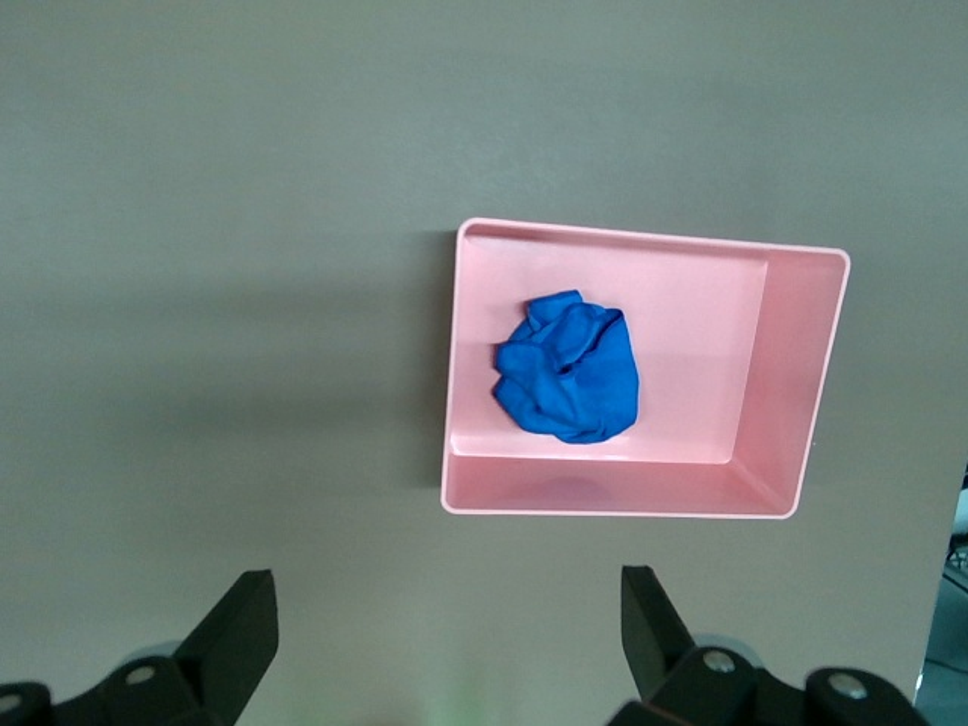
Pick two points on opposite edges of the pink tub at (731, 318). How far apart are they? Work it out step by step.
Physical size ≈ 33.4 cm
Edges: (449, 364), (822, 388)
Size in pixels = √((822 − 449)² + (388 − 364)²) = 374 px
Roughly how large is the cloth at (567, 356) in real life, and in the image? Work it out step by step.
Physical size ≈ 14.6 cm
Edges: (563, 440), (571, 291)
Size in pixels = √((571 − 563)² + (440 − 291)²) = 149 px
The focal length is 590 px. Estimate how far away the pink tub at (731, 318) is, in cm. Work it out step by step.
Depth = focal length × physical size ÷ size in pixels = 590 × 33.4 ÷ 374 = 52.7 cm
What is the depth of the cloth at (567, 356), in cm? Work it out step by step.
Depth = focal length × physical size ÷ size in pixels = 590 × 14.6 ÷ 149 = 57.8 cm
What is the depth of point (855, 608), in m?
0.683
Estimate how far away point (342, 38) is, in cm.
48.1
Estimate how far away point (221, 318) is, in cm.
52.7
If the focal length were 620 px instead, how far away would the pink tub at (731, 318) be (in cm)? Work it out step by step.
Depth = focal length × physical size ÷ size in pixels = 620 × 33.4 ÷ 374 = 55.4 cm
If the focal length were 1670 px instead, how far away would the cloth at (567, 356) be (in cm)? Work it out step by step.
Depth = focal length × physical size ÷ size in pixels = 1670 × 14.6 ÷ 149 = 163.6 cm
